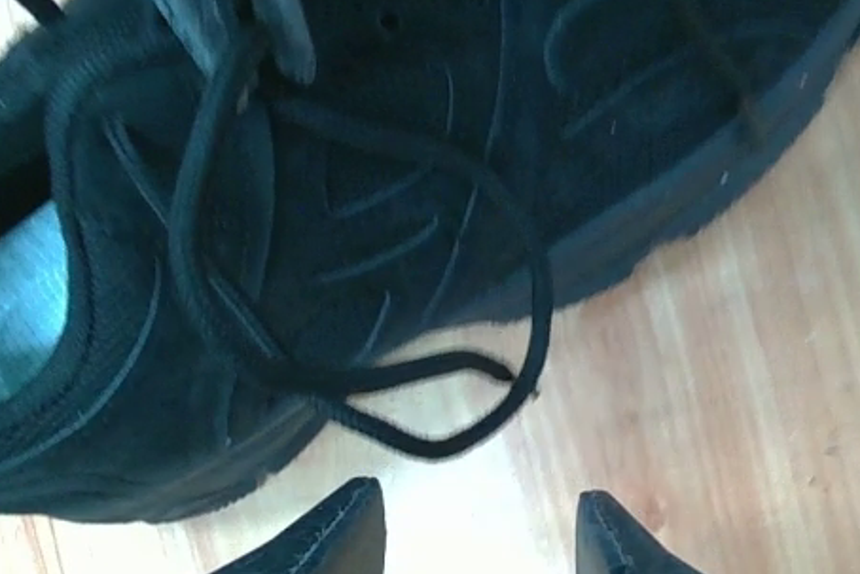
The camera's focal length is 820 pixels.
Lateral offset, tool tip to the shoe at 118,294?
Left: 6.1 centimeters

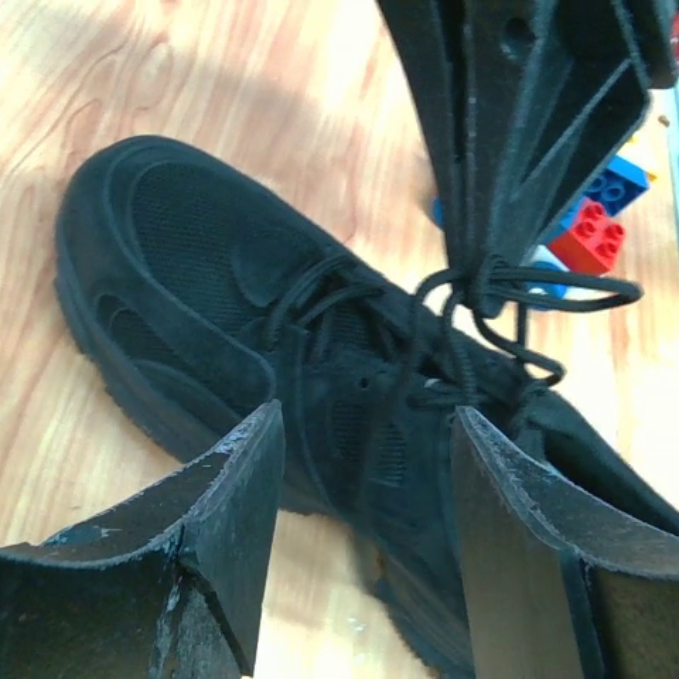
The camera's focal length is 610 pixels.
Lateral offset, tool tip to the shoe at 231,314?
Left: 4.3 centimeters

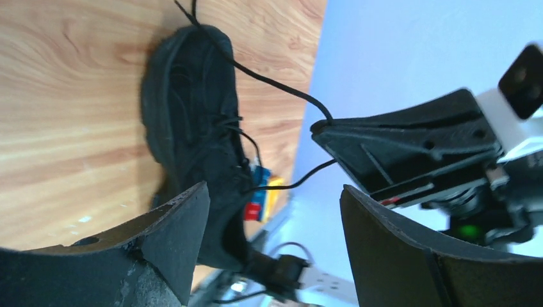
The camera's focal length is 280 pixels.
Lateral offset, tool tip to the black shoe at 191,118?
Left: 7.9 centimeters

